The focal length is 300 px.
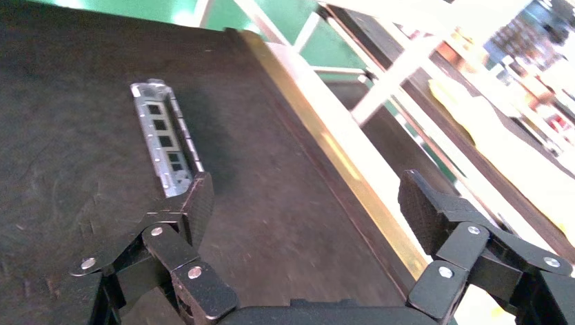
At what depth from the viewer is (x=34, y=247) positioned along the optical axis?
0.17 meters

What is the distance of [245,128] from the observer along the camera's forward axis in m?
0.33

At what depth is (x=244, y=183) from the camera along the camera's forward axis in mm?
284

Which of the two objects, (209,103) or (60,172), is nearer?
(60,172)

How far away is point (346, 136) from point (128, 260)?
438 millimetres

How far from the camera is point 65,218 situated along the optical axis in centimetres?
18.3

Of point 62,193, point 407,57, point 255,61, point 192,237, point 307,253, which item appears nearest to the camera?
point 192,237

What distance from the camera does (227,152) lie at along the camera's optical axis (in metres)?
0.29

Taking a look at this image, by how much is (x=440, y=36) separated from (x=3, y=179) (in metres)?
0.65

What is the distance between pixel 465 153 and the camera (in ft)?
2.63

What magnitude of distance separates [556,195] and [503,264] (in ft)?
2.83

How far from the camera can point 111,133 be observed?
9.14 inches

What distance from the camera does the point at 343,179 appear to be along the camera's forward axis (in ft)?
1.24

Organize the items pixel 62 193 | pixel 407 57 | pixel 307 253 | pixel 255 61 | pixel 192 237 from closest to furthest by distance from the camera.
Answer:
1. pixel 192 237
2. pixel 62 193
3. pixel 307 253
4. pixel 255 61
5. pixel 407 57

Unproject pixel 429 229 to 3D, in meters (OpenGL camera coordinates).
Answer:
(0.062, -0.029, -0.129)

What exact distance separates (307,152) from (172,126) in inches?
6.29

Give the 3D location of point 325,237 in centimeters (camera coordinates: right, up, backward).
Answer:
(3.8, -7.7, -30.6)

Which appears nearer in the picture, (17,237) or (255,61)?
(17,237)

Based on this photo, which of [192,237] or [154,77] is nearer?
[192,237]

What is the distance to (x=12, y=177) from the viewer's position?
17.9 cm

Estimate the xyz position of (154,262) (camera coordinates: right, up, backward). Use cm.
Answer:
(-4.4, -3.3, -9.8)

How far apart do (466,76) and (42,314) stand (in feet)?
5.47

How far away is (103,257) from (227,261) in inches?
5.81
